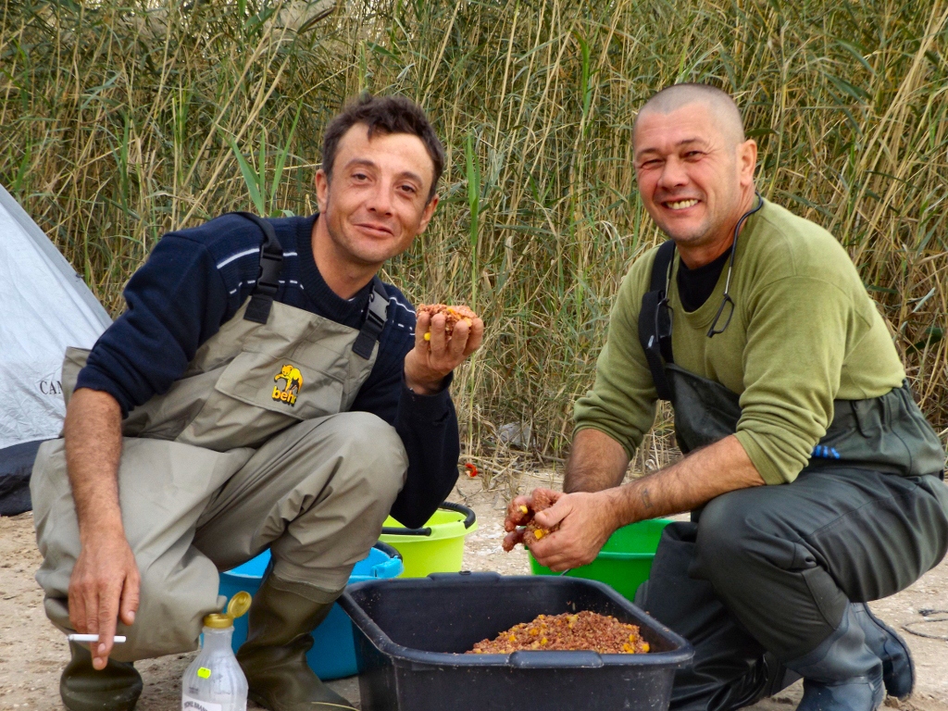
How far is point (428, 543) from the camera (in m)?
2.95
